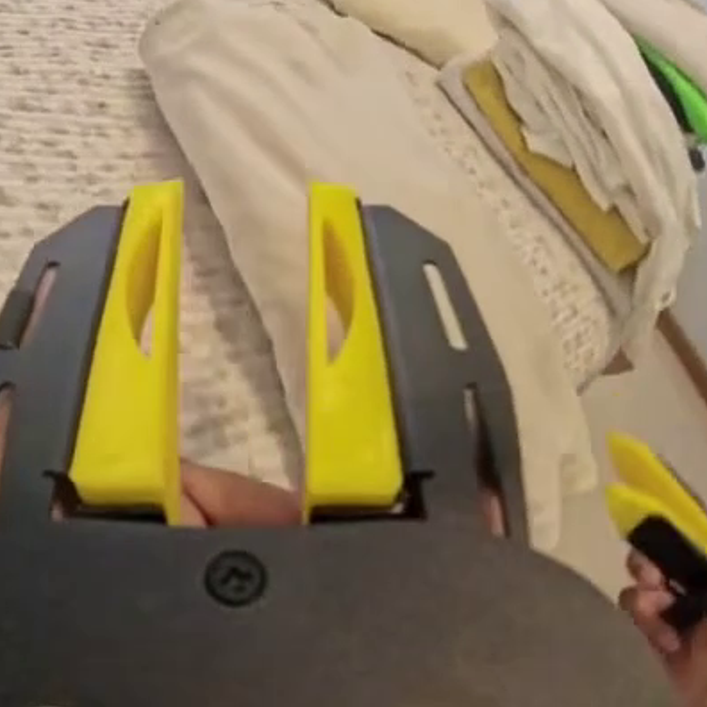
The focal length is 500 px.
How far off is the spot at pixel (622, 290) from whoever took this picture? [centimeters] The depth of the spot at pixel (622, 290) is 50.6 centimeters.
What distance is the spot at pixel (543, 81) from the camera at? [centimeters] The depth of the spot at pixel (543, 81) is 46.9 centimeters.
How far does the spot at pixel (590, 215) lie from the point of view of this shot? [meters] The camera sees the spot at pixel (590, 215) at a depth of 0.493 meters.
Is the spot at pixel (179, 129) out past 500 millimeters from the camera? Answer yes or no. no
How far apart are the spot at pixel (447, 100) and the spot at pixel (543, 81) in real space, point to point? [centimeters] The real-world distance between the spot at pixel (447, 100) and the spot at pixel (543, 81) is approximately 11.9 centimeters.
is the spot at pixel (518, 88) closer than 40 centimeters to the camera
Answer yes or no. no
